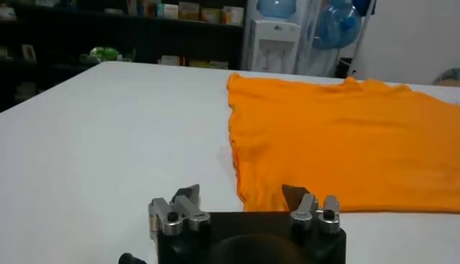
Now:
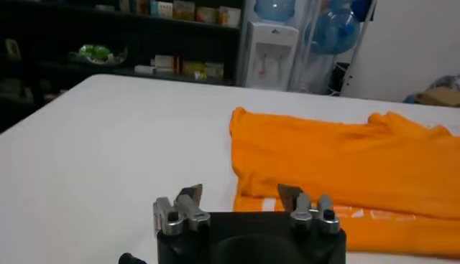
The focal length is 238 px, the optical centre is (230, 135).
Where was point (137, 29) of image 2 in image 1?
[144, 30]
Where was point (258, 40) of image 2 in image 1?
[261, 37]
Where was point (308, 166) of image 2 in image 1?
[303, 126]
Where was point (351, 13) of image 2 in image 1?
[352, 7]
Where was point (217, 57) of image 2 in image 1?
[222, 56]
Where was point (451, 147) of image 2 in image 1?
[443, 115]
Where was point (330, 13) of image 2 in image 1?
[331, 8]
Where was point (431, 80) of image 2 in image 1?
[437, 73]
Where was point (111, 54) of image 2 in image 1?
[120, 55]
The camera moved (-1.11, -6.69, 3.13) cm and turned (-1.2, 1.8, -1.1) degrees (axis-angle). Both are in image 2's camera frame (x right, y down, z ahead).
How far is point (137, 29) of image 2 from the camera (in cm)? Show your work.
Same point in image 1: (144, 30)
Lens distortion: small
With the camera's turn undone = (144, 30) rotated by (1.2, -1.8, 1.1) degrees = (137, 21)
Parallax in y = 21 − 29 = -8 px, too small to triangulate
Estimated depth ≈ 173.7 cm
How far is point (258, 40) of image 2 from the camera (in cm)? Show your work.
Same point in image 1: (261, 37)
Lens distortion: small
With the camera's turn undone = (261, 37) rotated by (1.2, -1.8, 1.1) degrees = (256, 32)
Parallax in y = 32 − 40 = -8 px, too small to triangulate
Estimated depth ≈ 147.5 cm
